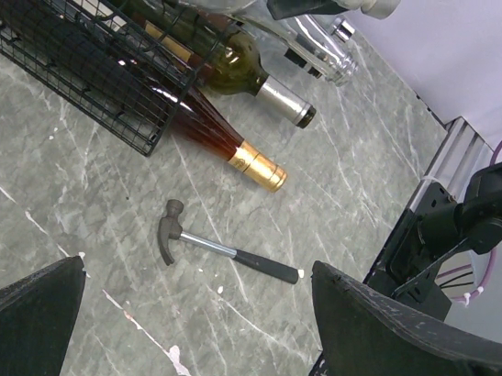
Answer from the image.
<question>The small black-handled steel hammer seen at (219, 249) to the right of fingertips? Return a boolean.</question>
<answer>True</answer>
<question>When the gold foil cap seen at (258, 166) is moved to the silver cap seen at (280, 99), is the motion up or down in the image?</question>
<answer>Up</answer>
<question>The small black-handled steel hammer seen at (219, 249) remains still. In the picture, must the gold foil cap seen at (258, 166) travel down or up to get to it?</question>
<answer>Down</answer>
